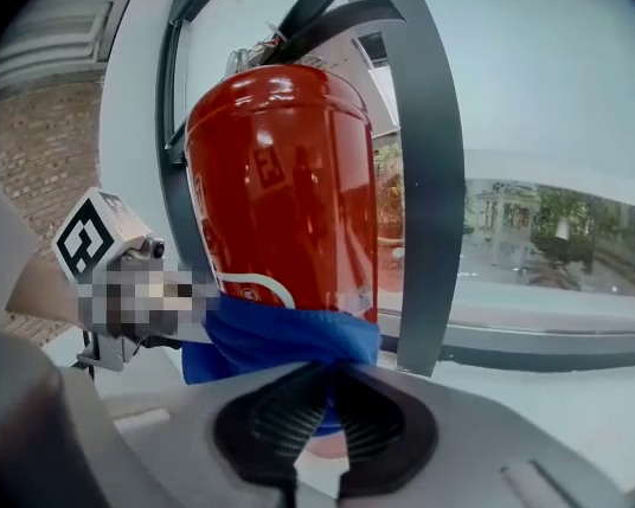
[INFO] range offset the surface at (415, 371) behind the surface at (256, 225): 180 mm
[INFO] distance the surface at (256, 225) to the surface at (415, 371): 380 mm
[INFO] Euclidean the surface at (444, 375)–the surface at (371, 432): 334 mm
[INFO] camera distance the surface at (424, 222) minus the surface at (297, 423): 137 mm
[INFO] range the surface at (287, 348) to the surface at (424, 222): 215 mm
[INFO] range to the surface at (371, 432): 59 mm
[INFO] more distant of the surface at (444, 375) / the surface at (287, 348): the surface at (444, 375)
